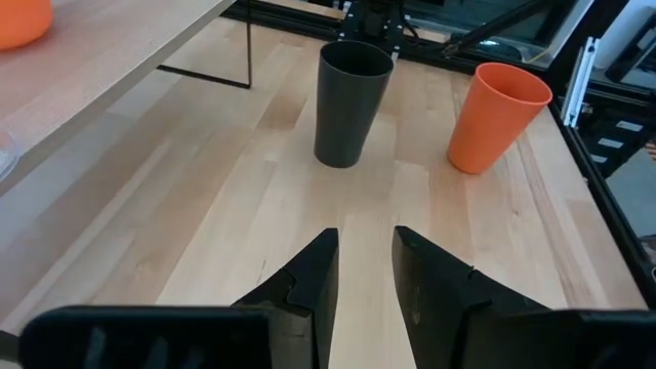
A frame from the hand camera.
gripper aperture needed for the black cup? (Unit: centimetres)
6.4 cm

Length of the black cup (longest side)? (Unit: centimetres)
14.4 cm

